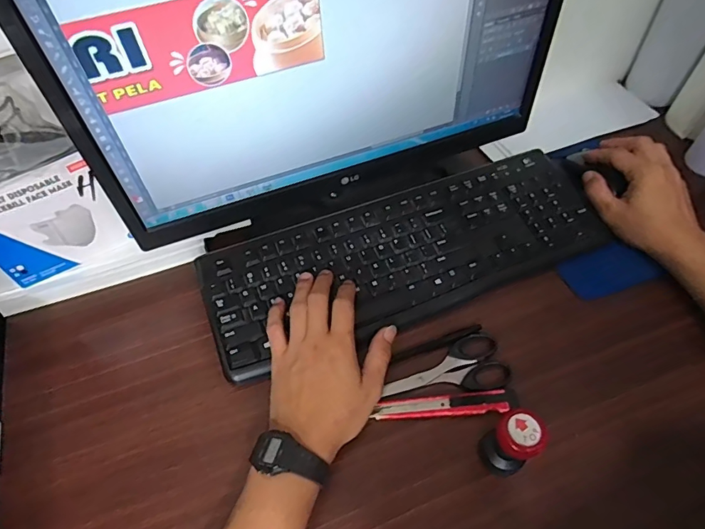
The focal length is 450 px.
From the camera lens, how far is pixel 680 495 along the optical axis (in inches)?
14.81

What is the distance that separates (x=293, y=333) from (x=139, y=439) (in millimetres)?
171

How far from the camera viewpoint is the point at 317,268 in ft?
1.566

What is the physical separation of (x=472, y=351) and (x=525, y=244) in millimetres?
144

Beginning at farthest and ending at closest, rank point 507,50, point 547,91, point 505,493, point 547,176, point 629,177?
point 547,91, point 547,176, point 629,177, point 507,50, point 505,493

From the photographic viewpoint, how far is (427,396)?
0.416m

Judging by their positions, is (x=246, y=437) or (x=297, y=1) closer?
(x=297, y=1)

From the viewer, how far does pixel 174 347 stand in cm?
45.9

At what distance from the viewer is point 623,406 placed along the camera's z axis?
41.7 cm

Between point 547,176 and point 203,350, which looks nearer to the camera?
point 203,350

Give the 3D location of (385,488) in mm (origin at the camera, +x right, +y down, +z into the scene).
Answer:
(28, 191, 375)

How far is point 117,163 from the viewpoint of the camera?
36.7cm

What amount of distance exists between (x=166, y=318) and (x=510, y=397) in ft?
1.177

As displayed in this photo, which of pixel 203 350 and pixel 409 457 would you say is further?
pixel 203 350

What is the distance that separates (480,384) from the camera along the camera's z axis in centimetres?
42.2

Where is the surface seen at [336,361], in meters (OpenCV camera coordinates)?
(-0.014, 0.084, 0.386)

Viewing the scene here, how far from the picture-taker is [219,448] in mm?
396

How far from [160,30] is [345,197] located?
296 millimetres

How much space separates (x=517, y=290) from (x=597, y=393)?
12.3 centimetres

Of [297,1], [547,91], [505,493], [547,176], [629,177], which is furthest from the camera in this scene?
[547,91]

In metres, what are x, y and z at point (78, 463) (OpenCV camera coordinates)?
(-0.242, 0.175, 0.385)

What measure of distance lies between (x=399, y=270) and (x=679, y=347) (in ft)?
0.915

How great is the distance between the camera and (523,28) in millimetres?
430
